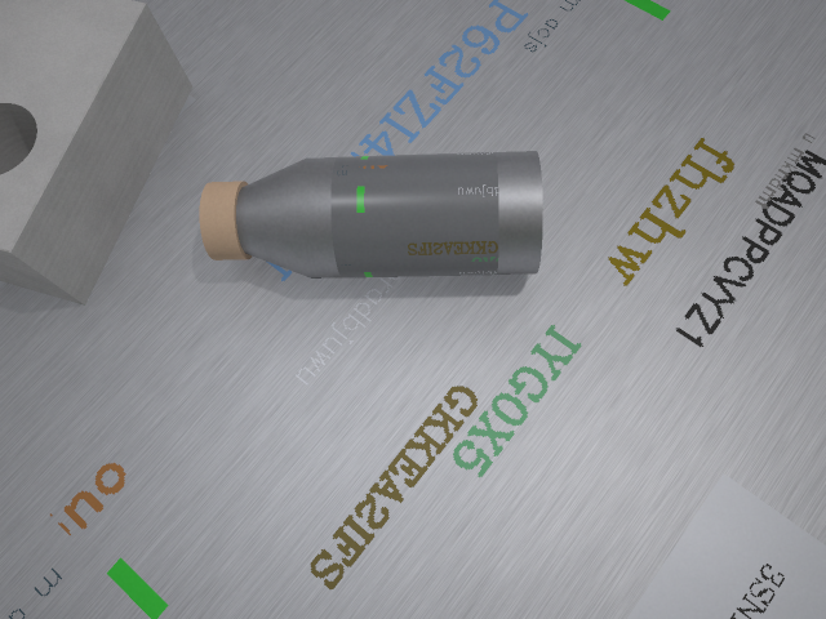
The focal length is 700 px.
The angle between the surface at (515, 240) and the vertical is 37 deg.
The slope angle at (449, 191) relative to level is 7 deg.
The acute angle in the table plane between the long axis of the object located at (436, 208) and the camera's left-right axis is 0 deg.
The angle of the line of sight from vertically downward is 21 deg.
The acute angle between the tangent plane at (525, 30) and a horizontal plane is 0 deg.
